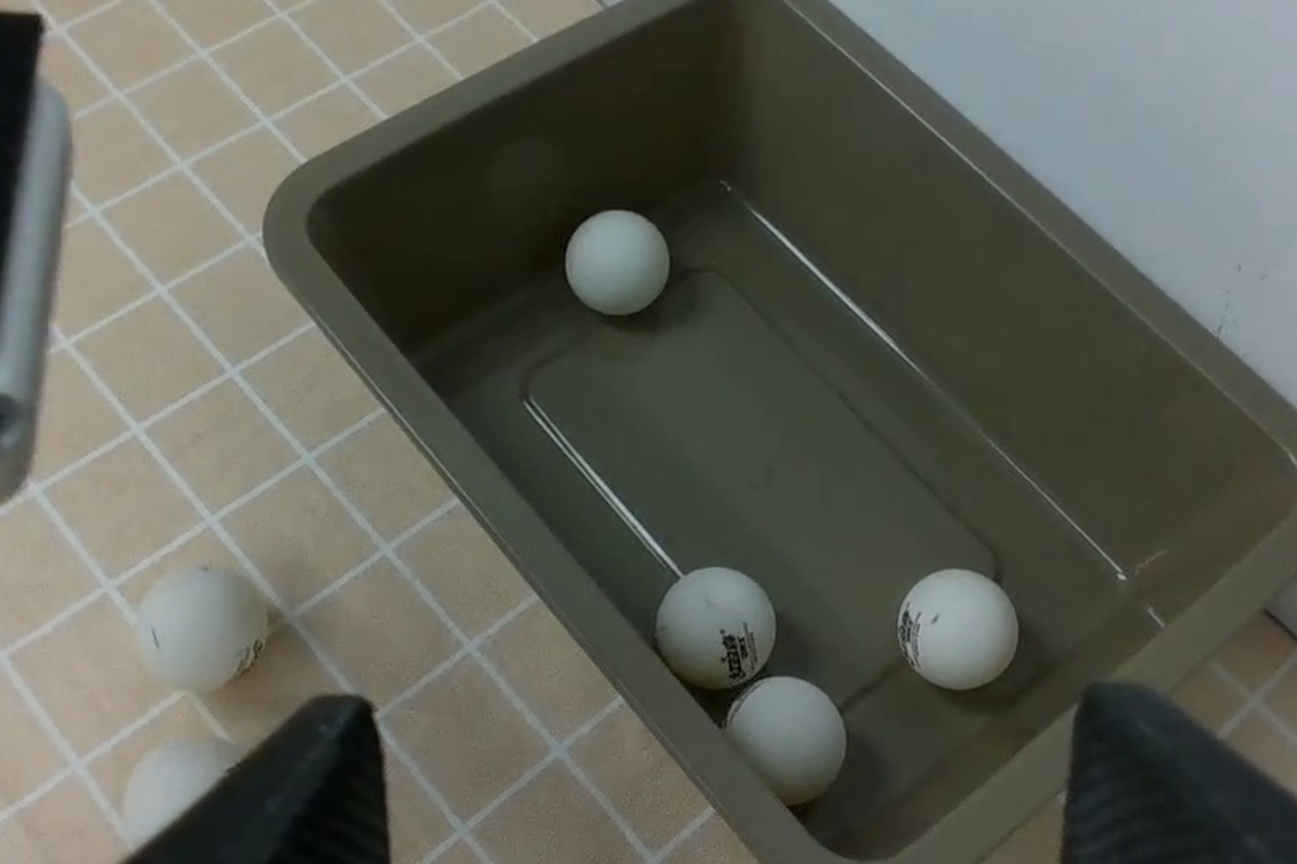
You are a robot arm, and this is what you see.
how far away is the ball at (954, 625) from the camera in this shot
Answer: 476 mm
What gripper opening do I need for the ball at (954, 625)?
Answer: 39 mm
